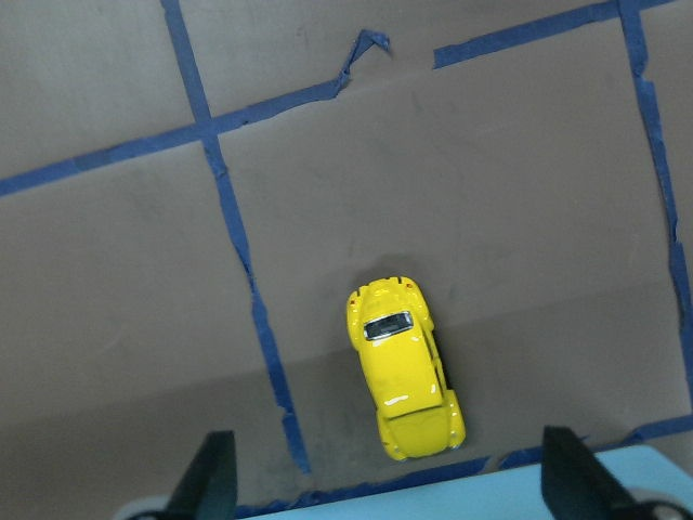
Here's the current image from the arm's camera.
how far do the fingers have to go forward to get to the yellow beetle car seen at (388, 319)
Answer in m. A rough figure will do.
0.11 m

